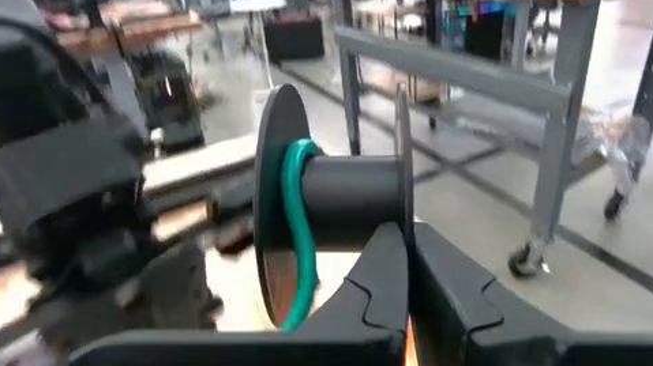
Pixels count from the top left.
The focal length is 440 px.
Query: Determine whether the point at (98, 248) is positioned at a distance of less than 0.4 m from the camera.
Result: yep
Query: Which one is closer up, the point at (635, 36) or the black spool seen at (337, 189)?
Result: That would be the black spool seen at (337, 189).
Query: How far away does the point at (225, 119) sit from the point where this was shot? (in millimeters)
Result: About 3076 mm from the camera.
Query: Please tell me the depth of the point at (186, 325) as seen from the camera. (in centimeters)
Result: About 22.4 cm from the camera.
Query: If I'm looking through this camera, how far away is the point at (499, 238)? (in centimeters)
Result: Around 168.6 cm.
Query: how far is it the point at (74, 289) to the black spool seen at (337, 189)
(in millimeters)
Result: Roughly 156 mm.
